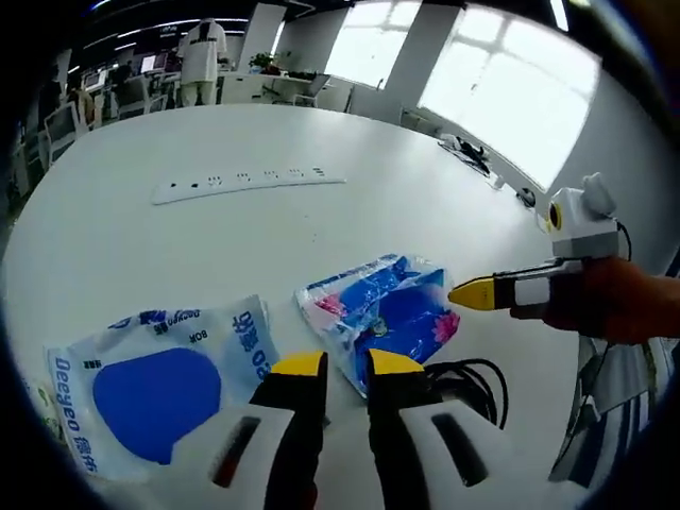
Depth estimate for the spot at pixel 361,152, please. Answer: ~49.1 cm.
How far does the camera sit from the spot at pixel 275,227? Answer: ~22.9 cm.
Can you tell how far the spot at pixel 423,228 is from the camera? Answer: ~32.5 cm.
